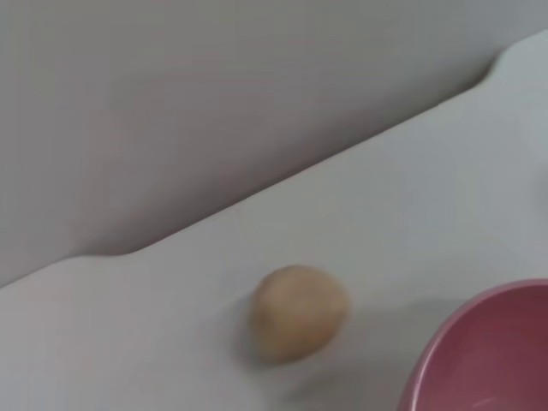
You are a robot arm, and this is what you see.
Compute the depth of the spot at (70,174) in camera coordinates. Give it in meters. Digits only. 0.336
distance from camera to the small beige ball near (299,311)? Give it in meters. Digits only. 0.295
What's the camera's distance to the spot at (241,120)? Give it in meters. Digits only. 0.377
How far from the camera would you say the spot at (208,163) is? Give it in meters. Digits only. 0.391
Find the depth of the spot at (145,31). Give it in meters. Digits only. 0.293
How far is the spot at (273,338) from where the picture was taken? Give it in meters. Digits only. 0.292
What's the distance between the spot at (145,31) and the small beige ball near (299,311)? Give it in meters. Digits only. 0.179
